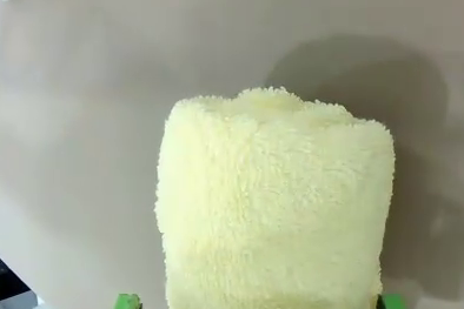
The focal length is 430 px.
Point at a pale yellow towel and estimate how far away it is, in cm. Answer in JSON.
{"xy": [273, 247], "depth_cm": 11.8}
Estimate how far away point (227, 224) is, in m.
0.12
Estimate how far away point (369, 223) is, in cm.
12.1
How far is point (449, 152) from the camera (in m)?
0.14
